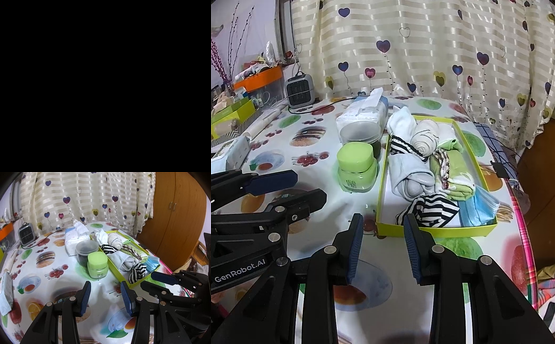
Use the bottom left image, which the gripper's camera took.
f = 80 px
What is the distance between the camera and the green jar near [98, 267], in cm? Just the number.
18.8
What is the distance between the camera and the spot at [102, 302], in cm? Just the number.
17.6
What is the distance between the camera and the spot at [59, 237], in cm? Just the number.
39.0
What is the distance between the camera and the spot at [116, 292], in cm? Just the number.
19.8
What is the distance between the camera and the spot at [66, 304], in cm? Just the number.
6.6
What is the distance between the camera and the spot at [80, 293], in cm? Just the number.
8.7
